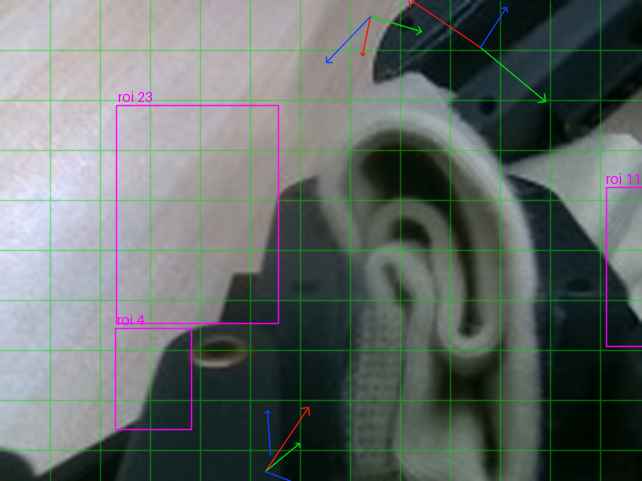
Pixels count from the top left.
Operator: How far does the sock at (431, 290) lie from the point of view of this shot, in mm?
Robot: 83 mm
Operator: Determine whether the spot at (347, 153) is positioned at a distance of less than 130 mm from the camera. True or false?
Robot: true
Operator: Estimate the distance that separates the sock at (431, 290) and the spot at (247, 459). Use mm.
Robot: 33 mm
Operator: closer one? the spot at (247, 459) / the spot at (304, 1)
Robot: the spot at (247, 459)
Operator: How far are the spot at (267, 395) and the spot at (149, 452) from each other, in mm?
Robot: 11 mm
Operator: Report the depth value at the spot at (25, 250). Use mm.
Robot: 107 mm
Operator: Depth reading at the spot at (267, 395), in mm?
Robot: 66 mm
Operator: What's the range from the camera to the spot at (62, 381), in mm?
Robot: 102 mm
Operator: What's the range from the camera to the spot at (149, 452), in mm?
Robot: 59 mm
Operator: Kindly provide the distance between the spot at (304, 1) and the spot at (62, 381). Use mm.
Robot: 87 mm
